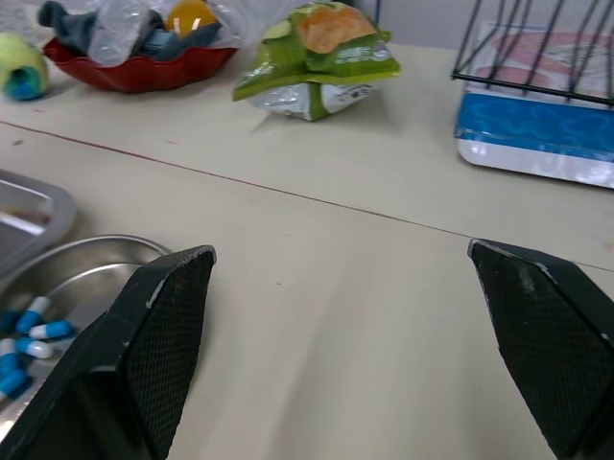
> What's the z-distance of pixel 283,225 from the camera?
0.256 m.
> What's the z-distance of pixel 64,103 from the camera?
0.412 m.
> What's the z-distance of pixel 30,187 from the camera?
0.258 m.
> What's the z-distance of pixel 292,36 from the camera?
0.330 m.
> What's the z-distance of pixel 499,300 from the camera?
0.087 m.
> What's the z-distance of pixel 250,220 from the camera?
0.260 m.
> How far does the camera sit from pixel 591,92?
0.307 m.
